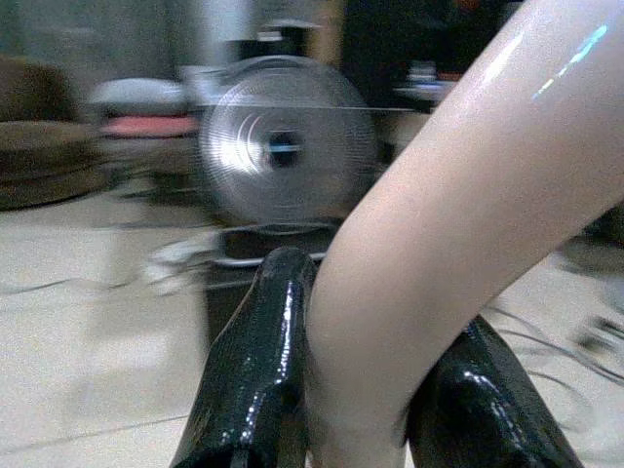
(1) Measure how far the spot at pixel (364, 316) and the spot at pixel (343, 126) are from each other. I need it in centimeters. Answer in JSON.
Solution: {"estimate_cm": 94.7}
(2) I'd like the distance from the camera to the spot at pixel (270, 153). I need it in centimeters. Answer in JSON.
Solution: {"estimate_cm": 94.5}
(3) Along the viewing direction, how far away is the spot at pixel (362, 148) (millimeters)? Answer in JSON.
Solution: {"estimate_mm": 998}
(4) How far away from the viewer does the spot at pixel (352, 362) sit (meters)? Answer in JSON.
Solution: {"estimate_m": 0.060}
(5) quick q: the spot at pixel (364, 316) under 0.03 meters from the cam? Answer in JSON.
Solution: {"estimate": false}
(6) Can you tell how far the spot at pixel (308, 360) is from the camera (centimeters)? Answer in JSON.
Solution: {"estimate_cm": 6.4}
